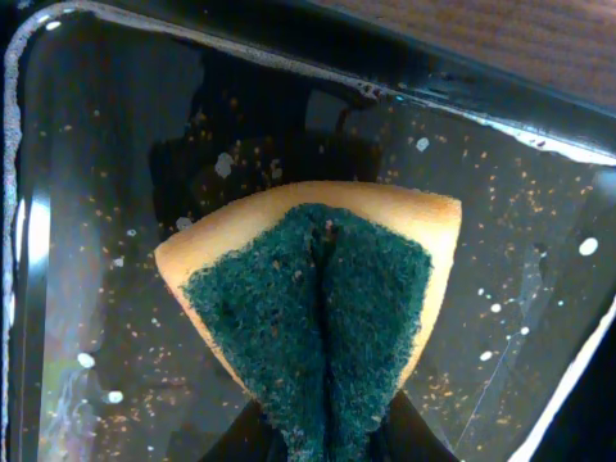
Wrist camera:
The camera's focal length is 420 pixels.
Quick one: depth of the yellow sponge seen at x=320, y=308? Roughly 0.077 meters.
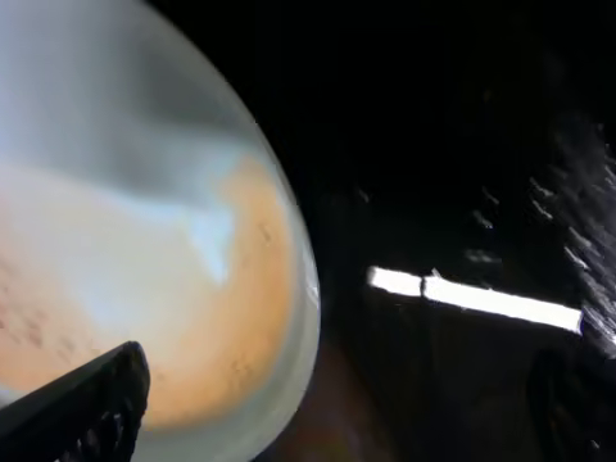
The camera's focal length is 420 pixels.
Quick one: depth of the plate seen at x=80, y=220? Roughly 0.148 meters.
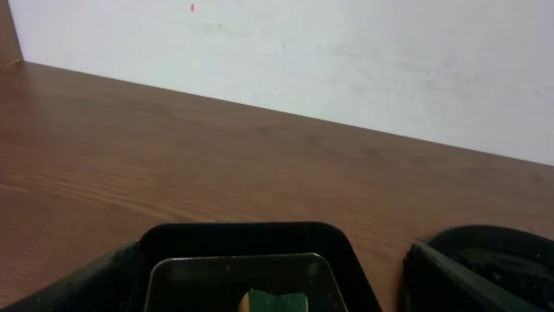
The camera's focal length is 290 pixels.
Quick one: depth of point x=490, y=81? Roughly 0.552 meters.
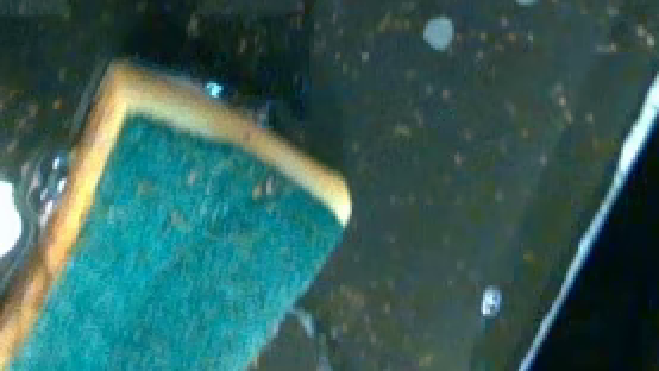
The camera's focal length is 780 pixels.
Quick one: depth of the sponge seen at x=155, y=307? Roughly 0.149 meters.
